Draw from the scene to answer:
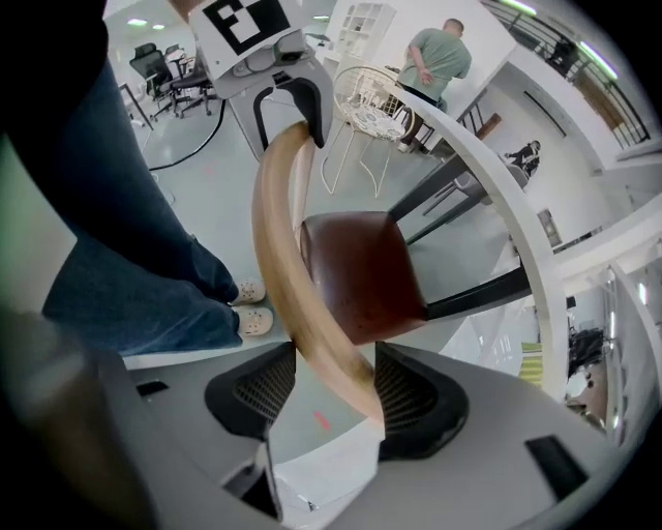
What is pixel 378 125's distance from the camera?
2.370 ft

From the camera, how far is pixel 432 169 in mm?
1674

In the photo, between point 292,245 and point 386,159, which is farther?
point 386,159

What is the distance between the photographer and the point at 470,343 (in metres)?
1.06

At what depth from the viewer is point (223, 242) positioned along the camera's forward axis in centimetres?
73.5

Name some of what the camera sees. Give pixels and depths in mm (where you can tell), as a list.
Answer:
- seat (362,274): 404 mm
- rail (278,248): 102 mm
- person (438,54)

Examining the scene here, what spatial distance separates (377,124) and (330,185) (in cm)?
51.0

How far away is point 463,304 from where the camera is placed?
12.20 inches

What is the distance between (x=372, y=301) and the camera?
38.9cm

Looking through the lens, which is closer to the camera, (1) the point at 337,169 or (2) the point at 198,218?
(2) the point at 198,218

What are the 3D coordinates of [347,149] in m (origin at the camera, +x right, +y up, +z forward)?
(0.122, 1.060, 1.224)

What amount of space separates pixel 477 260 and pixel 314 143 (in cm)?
187.8

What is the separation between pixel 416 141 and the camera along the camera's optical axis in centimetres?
168.8

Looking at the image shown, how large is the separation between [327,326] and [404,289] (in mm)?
376

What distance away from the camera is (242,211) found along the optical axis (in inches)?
32.08

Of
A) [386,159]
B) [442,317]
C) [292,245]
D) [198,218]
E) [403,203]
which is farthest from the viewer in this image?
[386,159]

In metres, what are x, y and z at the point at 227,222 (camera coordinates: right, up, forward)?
(-0.608, 0.250, 0.770)
